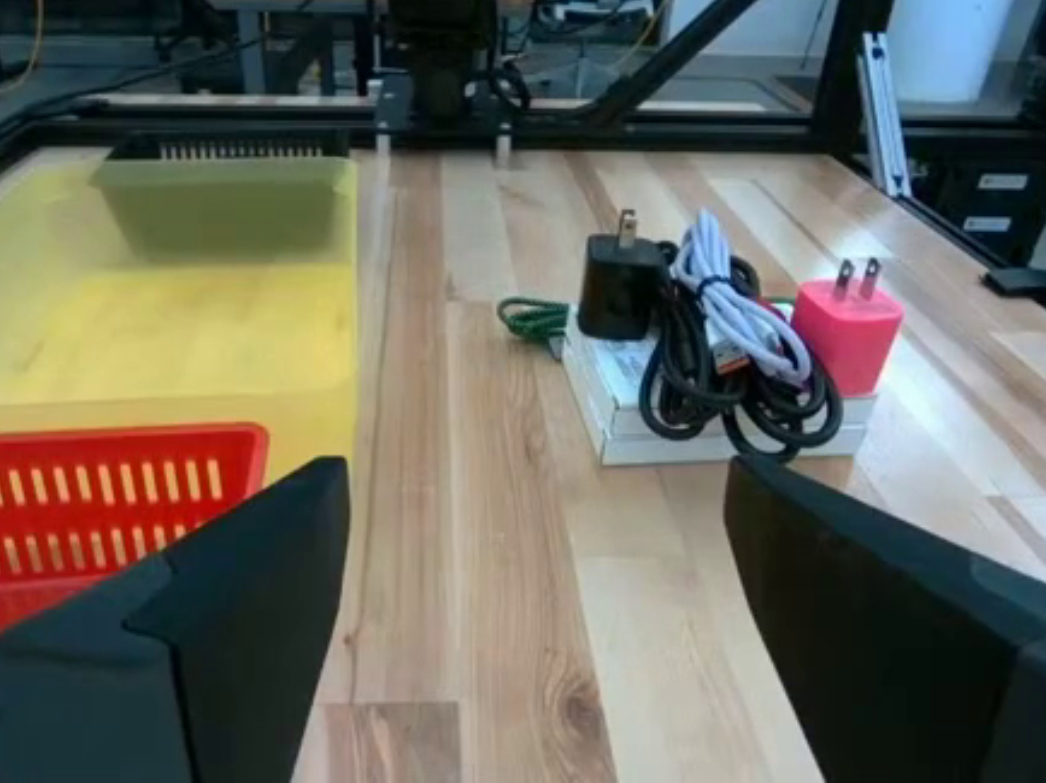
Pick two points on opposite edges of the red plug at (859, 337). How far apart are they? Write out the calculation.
True size ~ 4.3 cm
Opposite edges: (826, 280), (880, 371)
Size in pixels = sqrt((880 - 826)**2 + (371 - 280)**2) = 106 px
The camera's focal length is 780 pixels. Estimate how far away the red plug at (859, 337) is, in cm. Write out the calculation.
Distance = focal length * true size / size in pixels = 780 * 4.3 / 106 = 31.6 cm
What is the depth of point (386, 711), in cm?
23.6
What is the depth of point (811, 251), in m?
0.54
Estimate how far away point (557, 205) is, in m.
0.61
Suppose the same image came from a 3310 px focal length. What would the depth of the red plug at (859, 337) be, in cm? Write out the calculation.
Distance = focal length * true size / size in pixels = 3310 * 4.3 / 106 = 134.3 cm
